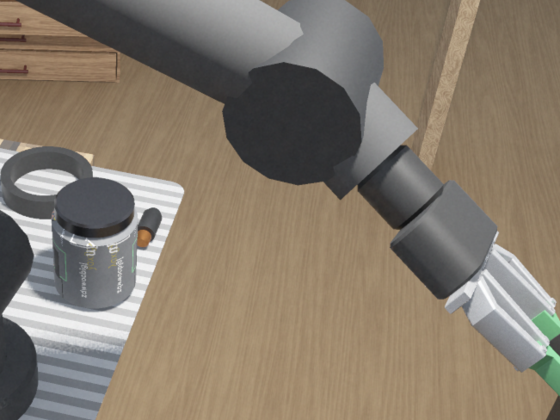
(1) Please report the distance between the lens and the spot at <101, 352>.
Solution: 0.806 metres.
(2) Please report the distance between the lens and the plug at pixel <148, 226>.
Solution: 0.913 metres.
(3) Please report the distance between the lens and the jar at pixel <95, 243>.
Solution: 0.789 metres.
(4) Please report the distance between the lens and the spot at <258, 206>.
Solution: 2.382 metres.
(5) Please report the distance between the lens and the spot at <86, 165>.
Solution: 0.972 metres.
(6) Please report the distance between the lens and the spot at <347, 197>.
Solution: 2.458 metres.
